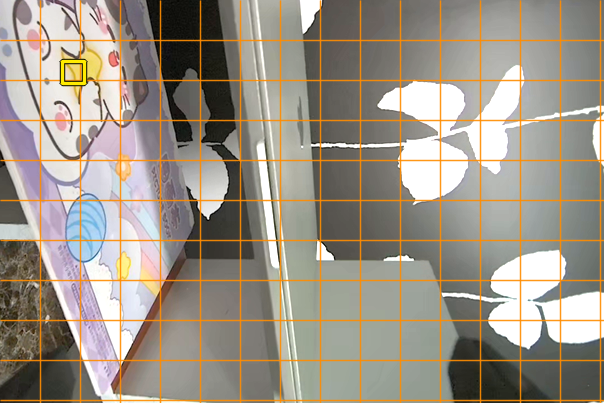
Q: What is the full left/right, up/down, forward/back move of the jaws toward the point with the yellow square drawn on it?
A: left: 0.111 meters, up: 0.024 meters, forward: 0.169 meters
